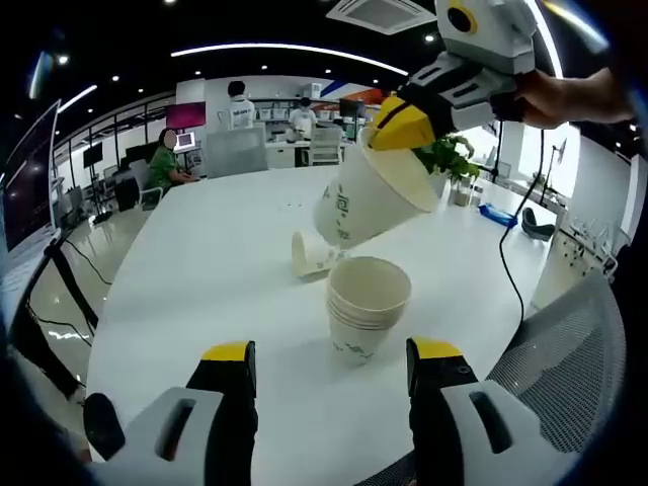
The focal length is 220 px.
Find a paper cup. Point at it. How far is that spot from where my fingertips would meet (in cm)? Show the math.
Where the fingertips would meet: at (325, 326), depth: about 12.4 cm
Paper cup: at (381, 189), depth: about 12.0 cm
Forward = object depth - fingertip depth = 12.0 - 12.4 = -0.4 cm
Right of the fingertips: about 3.3 cm
Down from the fingertips: about -8.2 cm
Distance = sqrt(forward^2 + right^2 + down^2) = sqrt((-0.4)^2 + 3.3^2 + (-8.2)^2) = 8.8 cm
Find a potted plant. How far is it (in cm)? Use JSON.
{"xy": [443, 162], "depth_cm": 71.6}
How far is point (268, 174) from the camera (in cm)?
100.9
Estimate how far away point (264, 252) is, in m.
0.41
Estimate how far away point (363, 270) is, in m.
0.21
